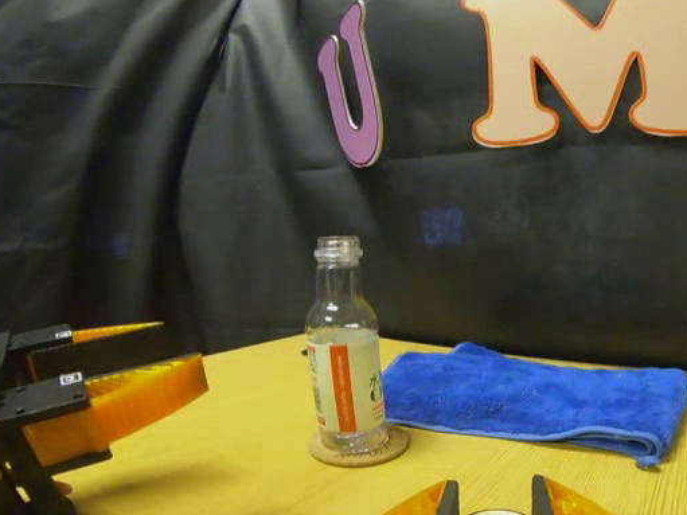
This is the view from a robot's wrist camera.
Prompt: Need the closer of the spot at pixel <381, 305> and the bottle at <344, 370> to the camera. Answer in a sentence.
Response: Of the spot at pixel <381, 305> and the bottle at <344, 370>, the lower depth value goes to the bottle at <344, 370>.

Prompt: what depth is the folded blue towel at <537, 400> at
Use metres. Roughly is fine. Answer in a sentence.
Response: Relative to the camera, the folded blue towel at <537, 400> sits at a depth of 0.38 m.

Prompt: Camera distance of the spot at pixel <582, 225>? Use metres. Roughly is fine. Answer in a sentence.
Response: The camera is separated from the spot at pixel <582, 225> by 0.53 m.

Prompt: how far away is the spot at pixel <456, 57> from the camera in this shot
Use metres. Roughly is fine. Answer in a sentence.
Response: Seen from the camera, the spot at pixel <456, 57> lies at a depth of 0.66 m.

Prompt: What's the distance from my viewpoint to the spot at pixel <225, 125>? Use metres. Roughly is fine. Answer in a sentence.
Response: The z-distance from the camera to the spot at pixel <225, 125> is 1.19 m.

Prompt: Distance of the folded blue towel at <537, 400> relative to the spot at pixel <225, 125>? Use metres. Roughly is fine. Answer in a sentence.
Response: The distance separating the spot at pixel <225, 125> and the folded blue towel at <537, 400> is roughly 1.15 m.

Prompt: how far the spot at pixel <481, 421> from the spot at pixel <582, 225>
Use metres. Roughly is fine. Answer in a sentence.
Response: Going straight from the spot at pixel <481, 421> to the spot at pixel <582, 225> covers 0.35 m.

